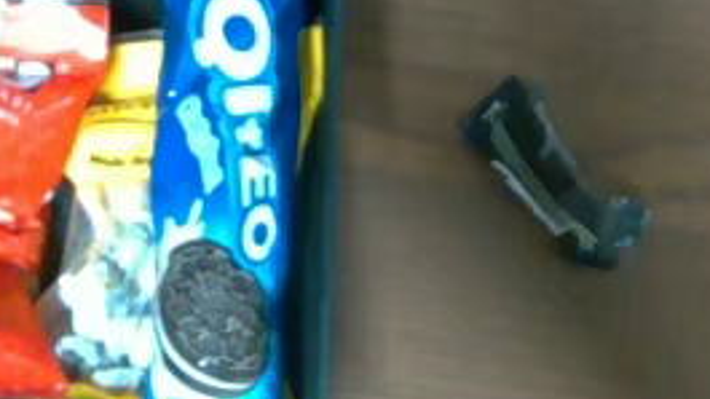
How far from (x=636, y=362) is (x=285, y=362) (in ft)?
0.544

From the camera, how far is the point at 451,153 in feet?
1.202

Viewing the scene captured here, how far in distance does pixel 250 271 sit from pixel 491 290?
133mm

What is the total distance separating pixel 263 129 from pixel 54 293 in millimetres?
92

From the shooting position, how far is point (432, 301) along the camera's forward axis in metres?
0.350

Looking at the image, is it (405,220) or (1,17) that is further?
(405,220)

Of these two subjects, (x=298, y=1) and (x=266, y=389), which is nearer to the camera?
(x=266, y=389)

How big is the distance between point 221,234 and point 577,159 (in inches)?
7.11

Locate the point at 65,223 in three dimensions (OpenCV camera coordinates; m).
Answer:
(-0.106, 0.009, 0.309)

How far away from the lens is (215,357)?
0.811 feet

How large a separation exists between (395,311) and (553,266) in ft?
0.225

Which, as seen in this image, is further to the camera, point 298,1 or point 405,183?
point 405,183

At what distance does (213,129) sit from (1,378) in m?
0.105

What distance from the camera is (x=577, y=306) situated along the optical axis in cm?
36.0

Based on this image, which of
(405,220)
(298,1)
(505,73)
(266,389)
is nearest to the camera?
(266,389)

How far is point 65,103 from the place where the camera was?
0.954ft

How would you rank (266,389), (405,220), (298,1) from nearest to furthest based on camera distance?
(266,389) → (298,1) → (405,220)

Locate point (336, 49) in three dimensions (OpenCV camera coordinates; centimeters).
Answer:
(-0.7, -4.8, 28.0)

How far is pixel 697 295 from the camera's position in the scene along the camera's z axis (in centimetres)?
37.1

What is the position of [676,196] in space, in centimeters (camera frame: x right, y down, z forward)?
(13.4, -0.1, 38.0)

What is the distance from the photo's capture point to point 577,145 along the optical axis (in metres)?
0.377

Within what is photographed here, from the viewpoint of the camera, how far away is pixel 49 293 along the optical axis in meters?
0.284

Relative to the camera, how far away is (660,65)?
394mm
